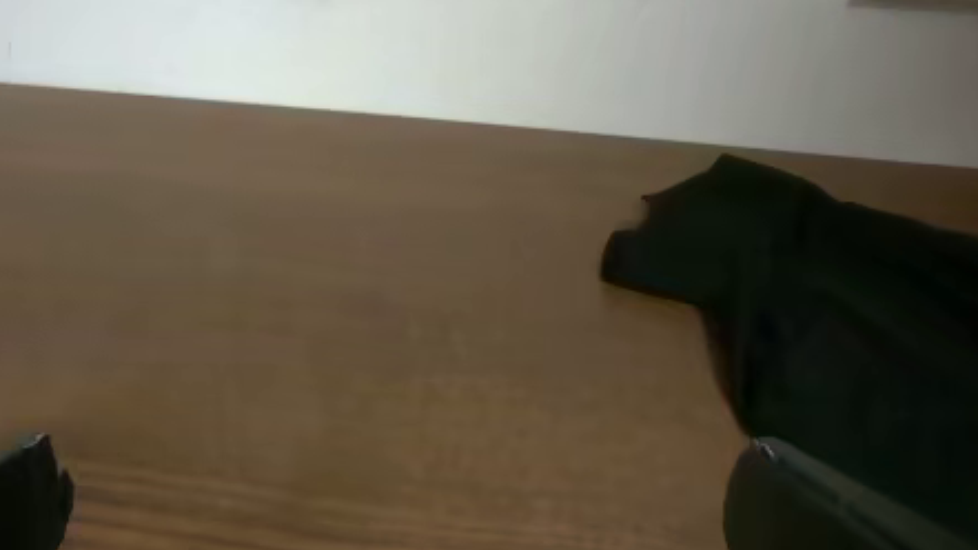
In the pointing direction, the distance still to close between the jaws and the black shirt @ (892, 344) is 9.6 inches.
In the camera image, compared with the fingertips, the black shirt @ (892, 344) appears higher.
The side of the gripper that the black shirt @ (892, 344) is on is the right.
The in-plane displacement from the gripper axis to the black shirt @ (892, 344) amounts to 10.3 inches to the right and 6.0 inches down.
